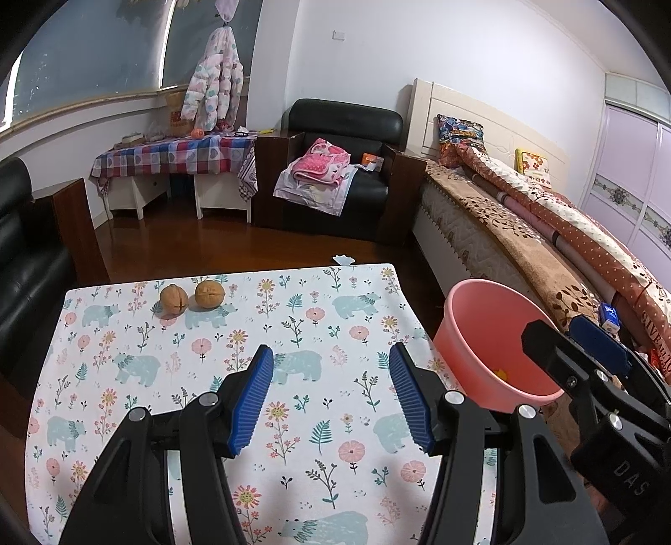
Please report the distance between the lens and the surface at <116, 218>. I need it in centimetres. approximately 146.3 cm
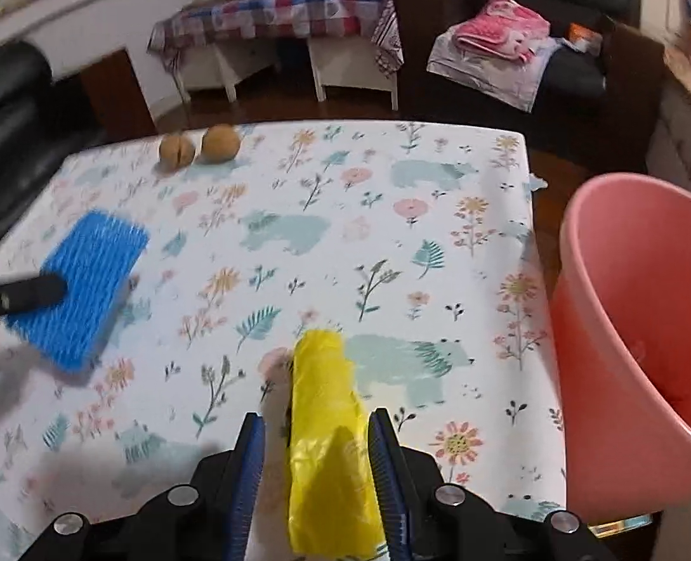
Please report the distance between the lens and the surface at <212, 560>. I need it in centimetres. approximately 5.6 cm
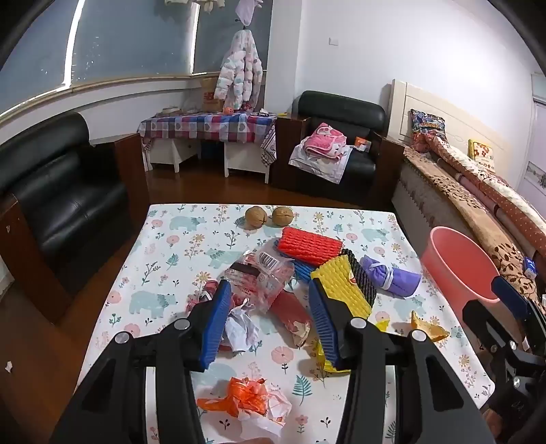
Please report the distance between the lens and the surface at <417, 105>. I need it in centimetres. approximately 133.8 cm
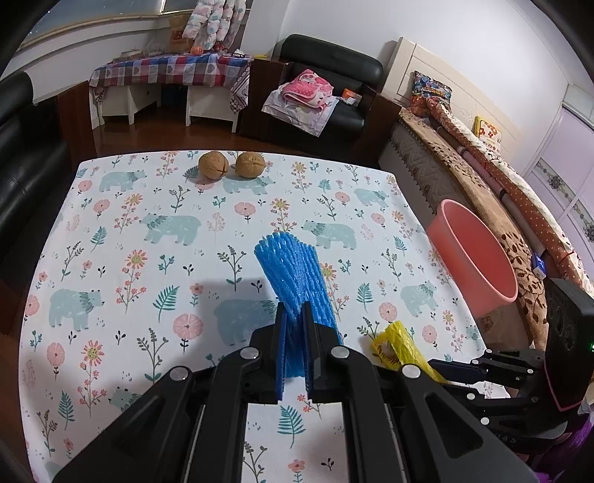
Please report the distance between the lens and the surface at <423, 300>. I need it in centimetres. approximately 23.5 cm
